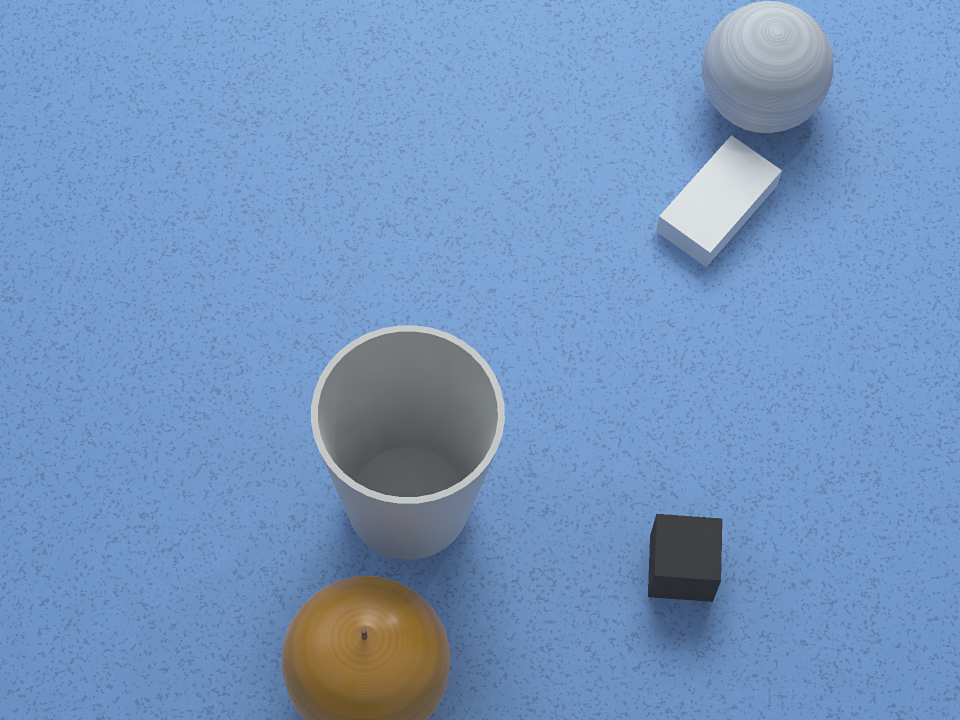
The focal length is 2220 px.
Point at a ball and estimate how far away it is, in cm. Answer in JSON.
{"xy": [767, 66], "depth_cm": 110.0}
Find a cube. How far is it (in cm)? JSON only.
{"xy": [685, 557], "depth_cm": 102.6}
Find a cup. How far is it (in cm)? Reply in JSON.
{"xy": [407, 435], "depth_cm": 106.4}
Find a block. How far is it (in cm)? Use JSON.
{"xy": [718, 201], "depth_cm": 111.9}
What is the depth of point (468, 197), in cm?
113.5
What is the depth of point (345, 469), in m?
1.039
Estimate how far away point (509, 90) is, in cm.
116.2
